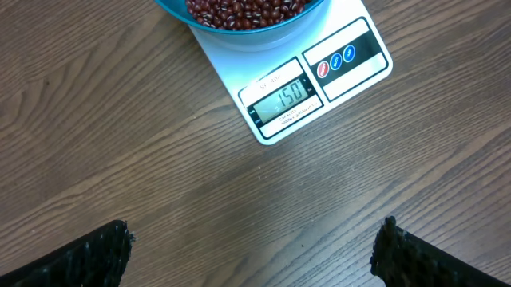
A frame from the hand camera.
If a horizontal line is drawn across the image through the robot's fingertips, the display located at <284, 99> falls above it.
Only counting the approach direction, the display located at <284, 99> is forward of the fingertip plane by 179 mm.
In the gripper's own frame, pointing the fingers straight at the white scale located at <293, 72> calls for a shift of 36 mm to the right and 25 mm up.
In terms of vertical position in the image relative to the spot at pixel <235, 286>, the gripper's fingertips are further up.
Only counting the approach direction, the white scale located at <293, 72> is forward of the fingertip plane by 185 mm.
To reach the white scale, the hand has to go right.
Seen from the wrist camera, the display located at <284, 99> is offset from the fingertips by 28 mm to the right.
